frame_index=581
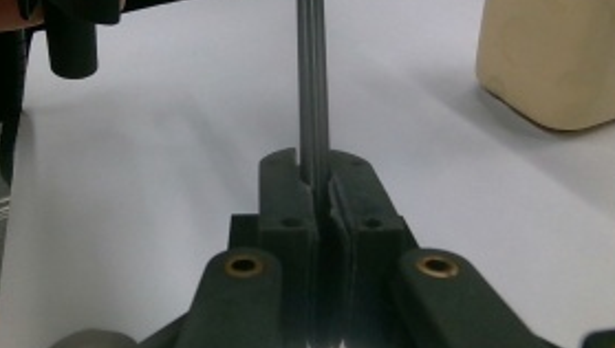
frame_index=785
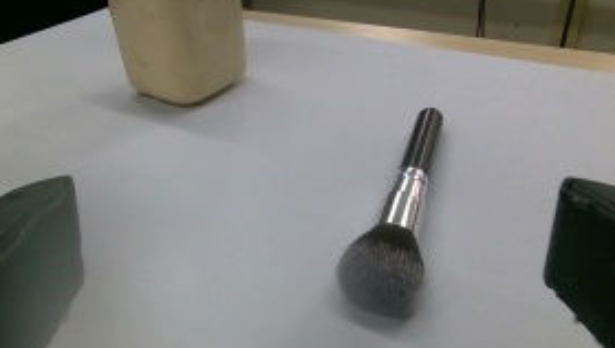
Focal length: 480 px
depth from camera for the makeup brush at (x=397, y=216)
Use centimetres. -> 22.1 cm.
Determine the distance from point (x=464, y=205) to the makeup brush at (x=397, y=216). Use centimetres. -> Best guess: 5.1 cm.
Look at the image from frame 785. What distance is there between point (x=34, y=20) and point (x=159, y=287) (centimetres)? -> It comes to 85.1 cm.
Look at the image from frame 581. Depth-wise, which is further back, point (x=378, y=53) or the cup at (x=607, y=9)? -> Farther: point (x=378, y=53)
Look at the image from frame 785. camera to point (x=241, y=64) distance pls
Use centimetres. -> That's 38.9 cm.
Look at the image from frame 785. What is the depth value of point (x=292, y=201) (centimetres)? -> 26.3 cm from the camera.
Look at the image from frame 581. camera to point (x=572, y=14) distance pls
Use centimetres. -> Close to 23.2 cm.
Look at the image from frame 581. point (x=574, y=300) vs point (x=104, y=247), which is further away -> Farther: point (x=104, y=247)
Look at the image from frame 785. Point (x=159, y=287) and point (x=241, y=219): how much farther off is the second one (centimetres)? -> By about 3.8 cm.
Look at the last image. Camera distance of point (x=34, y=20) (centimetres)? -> 85.2 cm or so.
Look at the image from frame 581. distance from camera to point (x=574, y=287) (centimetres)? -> That's 20.4 cm.
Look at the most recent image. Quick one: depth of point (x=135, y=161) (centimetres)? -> 30.3 cm from the camera.
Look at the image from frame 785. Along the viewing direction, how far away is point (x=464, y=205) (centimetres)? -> Depth: 25.3 cm.
